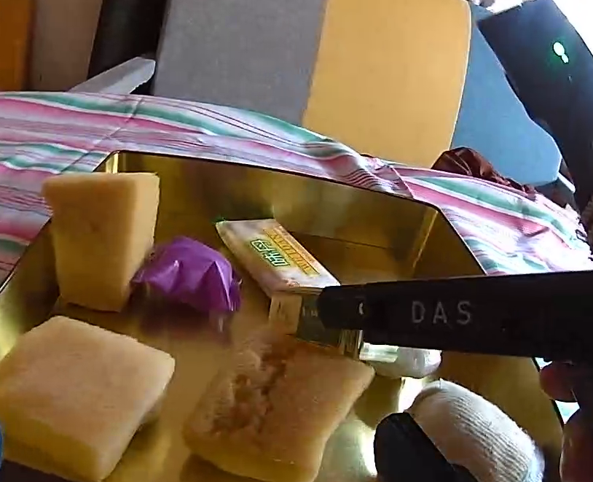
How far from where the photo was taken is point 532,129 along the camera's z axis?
108.0cm

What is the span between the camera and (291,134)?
23.11 inches

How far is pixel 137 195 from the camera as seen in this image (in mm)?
217

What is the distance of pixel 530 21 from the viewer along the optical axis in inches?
4.03

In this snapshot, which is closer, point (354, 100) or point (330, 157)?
point (330, 157)

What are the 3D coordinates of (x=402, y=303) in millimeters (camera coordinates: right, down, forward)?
(29, 16, 119)

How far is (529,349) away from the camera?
8.9cm

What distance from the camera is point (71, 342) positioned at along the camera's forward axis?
16.6 centimetres

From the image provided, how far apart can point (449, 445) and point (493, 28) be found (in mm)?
155

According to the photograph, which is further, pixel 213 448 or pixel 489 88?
pixel 489 88

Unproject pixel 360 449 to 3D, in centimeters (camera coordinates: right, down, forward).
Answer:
(3.6, 10.2, 20.7)

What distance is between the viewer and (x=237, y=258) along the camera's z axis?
0.322 meters

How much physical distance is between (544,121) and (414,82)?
102.1cm

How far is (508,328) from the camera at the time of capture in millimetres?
94

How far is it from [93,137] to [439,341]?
18.30 inches

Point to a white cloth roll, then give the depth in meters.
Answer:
(482,442), 0.165 meters

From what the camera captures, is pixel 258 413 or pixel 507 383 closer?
pixel 258 413

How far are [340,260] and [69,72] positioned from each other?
4.140ft
